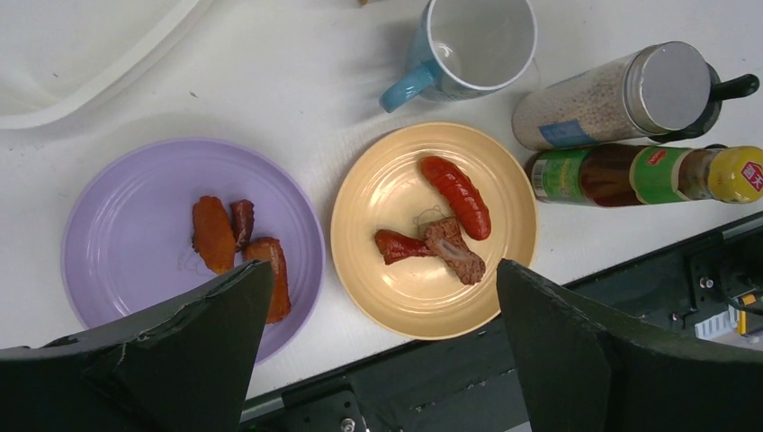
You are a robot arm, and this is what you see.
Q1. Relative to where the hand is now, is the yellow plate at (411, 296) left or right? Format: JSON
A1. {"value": "right"}

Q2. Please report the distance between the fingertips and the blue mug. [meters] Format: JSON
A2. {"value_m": 0.260}

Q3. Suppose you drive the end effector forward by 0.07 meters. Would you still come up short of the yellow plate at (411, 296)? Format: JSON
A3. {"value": true}

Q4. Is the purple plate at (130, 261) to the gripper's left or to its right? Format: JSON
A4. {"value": "left"}

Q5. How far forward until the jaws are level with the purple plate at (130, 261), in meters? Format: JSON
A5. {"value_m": 0.095}

